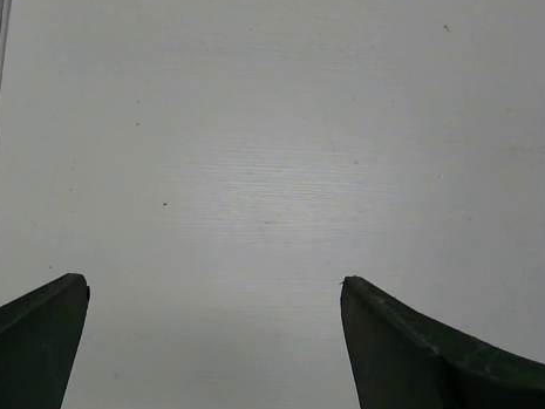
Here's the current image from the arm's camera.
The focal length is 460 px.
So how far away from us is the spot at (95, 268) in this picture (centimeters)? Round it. 46 centimeters
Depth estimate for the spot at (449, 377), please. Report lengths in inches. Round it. 3 inches
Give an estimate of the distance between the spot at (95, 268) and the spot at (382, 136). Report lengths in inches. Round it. 13 inches
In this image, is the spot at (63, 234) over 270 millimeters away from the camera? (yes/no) Yes
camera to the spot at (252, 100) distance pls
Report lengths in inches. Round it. 20 inches
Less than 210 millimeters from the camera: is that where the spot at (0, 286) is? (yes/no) No
